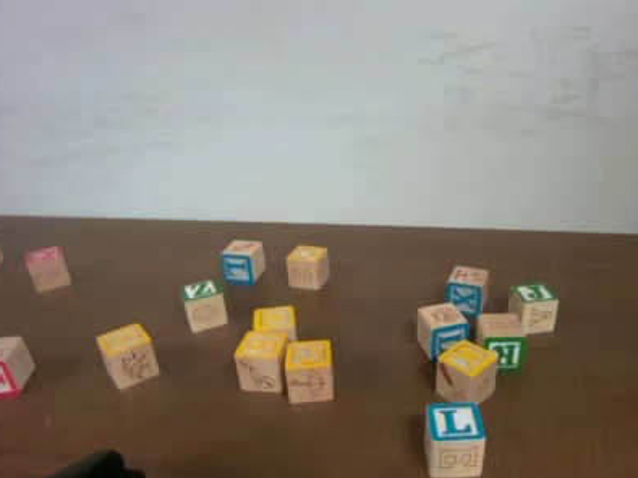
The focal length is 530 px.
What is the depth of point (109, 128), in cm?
60.5
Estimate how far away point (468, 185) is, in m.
0.60
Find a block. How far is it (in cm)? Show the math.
Position in the image: (454, 428)
Edge pixels: (455, 404), (455, 477)
Size in pixels = 477 - 404 = 73 px
Real size: about 4.2 cm
Distance = focal length * real size / size in pixels = 530 * 4.2 / 73 = 30.5 cm
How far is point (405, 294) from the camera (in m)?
0.49
